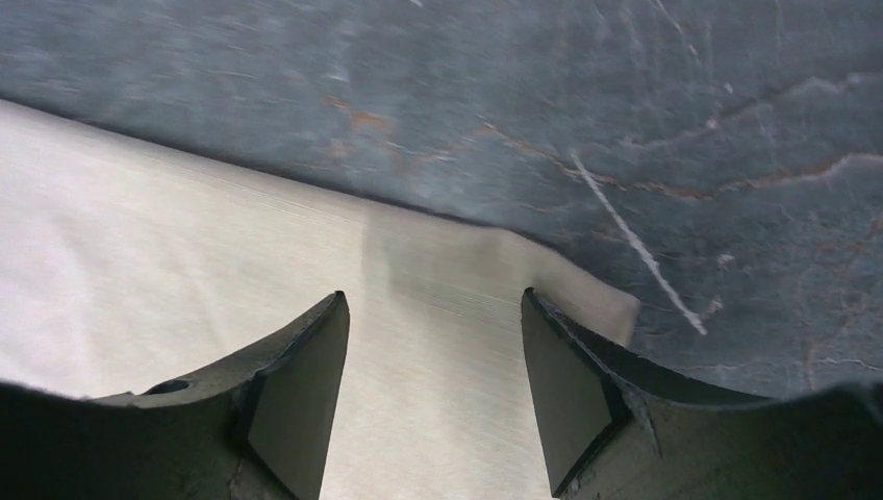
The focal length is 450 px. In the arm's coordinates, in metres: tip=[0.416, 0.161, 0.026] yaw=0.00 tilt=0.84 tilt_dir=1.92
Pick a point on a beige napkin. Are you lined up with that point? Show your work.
Beige napkin: pixel (170, 249)
Spot straight below the gripper: (451, 292)
Gap right in the picture ~ -0.145 m
Gap up in the picture ~ 0.011 m
Picture right, in the arm's axes = (cos(yaw), sin(yaw)) = (cos(0.00), sin(0.00)) = (1.000, 0.000)
Picture up, in the arm's axes = (-sin(yaw), cos(yaw)) = (0.000, 1.000)
Move = gap right * picture right + gap up * picture up = -0.145 * (1.000, 0.000) + 0.011 * (0.000, 1.000) = (-0.145, 0.011) m
New position = tip + move = (0.416, 0.161) + (-0.145, 0.011) = (0.271, 0.172) m
Length of the move = sqrt((-0.145)**2 + 0.011**2) = 0.145 m
Lined up (within 0.02 m)? 0.145 >= 0.02, so no
